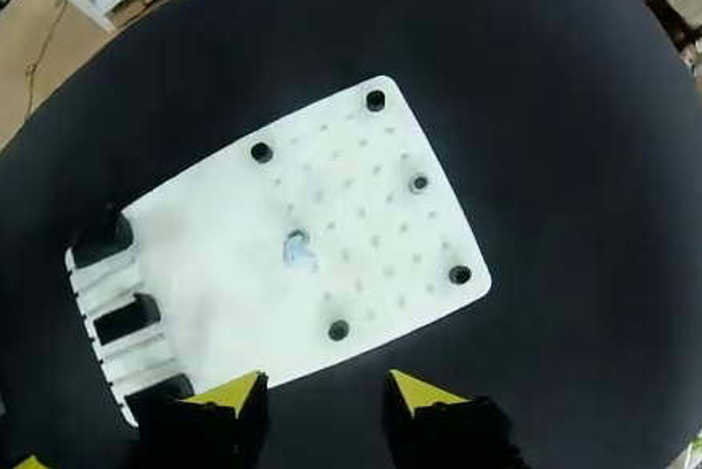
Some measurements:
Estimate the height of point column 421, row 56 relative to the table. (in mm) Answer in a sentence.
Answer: It's 0mm up.
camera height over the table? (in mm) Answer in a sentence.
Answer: It's 213mm up.
